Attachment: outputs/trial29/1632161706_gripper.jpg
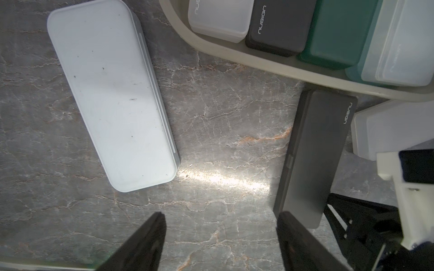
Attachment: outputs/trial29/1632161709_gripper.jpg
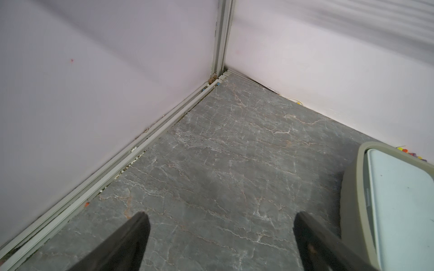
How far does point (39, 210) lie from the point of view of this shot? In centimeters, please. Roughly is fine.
21 centimeters
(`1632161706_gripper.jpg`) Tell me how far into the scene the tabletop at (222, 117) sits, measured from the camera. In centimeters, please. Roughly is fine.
22 centimeters
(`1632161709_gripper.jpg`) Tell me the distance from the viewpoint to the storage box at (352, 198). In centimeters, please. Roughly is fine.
21 centimeters
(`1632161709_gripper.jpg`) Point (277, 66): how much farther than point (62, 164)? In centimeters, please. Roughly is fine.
20 centimeters
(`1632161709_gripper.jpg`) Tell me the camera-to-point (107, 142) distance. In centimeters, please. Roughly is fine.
27 centimeters
